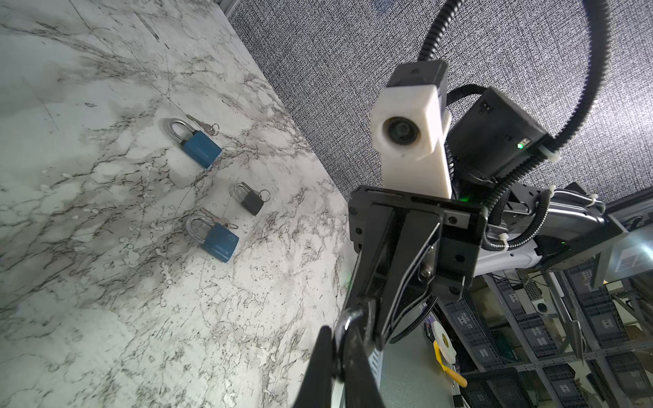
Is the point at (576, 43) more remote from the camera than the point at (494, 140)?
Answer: Yes
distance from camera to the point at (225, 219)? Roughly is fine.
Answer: About 318 mm
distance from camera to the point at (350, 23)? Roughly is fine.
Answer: About 592 mm
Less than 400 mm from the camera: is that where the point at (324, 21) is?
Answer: No
